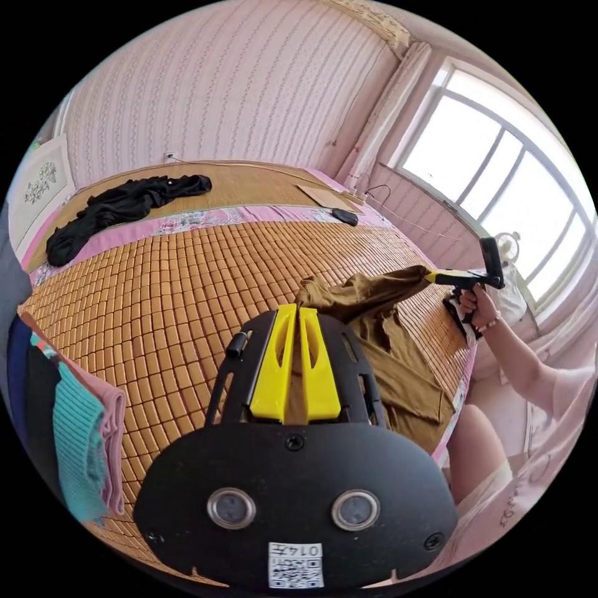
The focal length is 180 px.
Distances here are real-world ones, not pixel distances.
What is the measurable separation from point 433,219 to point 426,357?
142.7cm

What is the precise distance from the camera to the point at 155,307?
0.269m

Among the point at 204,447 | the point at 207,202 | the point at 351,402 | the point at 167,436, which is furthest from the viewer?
the point at 207,202

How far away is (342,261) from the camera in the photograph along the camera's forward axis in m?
0.553

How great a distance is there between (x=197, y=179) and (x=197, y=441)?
86.8cm

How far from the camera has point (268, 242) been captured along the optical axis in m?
0.490

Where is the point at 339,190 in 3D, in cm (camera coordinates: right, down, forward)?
(29.7, -87.9, 115.3)

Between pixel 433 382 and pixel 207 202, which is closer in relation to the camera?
pixel 433 382

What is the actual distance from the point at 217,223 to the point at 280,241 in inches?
8.47

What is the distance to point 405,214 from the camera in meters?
1.368

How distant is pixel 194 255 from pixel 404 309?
639mm

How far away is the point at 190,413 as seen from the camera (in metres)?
0.201

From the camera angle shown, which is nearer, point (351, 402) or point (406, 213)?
point (351, 402)

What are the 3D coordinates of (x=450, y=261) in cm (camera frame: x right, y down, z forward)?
(130.4, -38.3, 116.4)

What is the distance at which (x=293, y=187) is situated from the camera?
2.882 ft

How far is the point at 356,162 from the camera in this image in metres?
1.318

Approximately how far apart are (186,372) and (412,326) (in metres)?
0.588

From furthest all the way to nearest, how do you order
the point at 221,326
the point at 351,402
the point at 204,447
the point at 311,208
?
the point at 311,208 → the point at 221,326 → the point at 351,402 → the point at 204,447

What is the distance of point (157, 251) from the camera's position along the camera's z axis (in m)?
0.342

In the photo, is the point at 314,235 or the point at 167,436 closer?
the point at 167,436

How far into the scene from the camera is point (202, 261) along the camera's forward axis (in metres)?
0.378

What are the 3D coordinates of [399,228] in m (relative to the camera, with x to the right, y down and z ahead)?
(0.968, -0.749, 1.466)

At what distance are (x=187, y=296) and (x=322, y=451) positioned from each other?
36.5 cm
